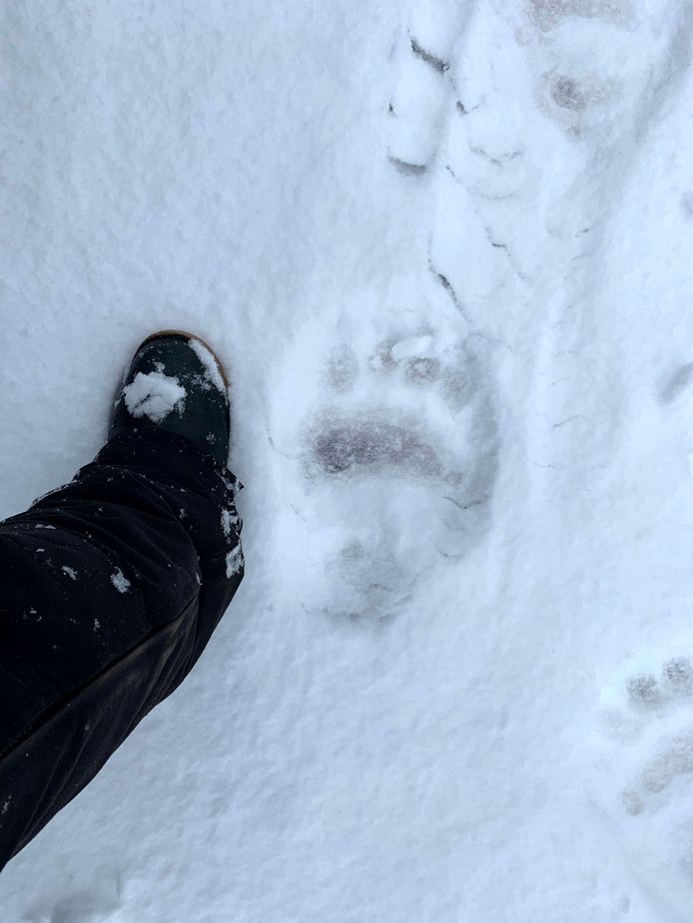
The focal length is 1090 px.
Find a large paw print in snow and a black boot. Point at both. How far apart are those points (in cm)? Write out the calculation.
Large paw print in snow: pixel (382, 462), depth ≈ 109.1 cm
Black boot: pixel (177, 393), depth ≈ 105.3 cm
Gap across the image ≈ 21.0 cm
Depth gap = 109.1 − 105.3 = 3.8 cm
Distance = √(gap across the image² + depth gap²) = √(21.0² + 3.8²) = 21.3 cm
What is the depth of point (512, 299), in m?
1.060
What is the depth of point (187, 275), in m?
1.048
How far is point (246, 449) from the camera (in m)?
1.077
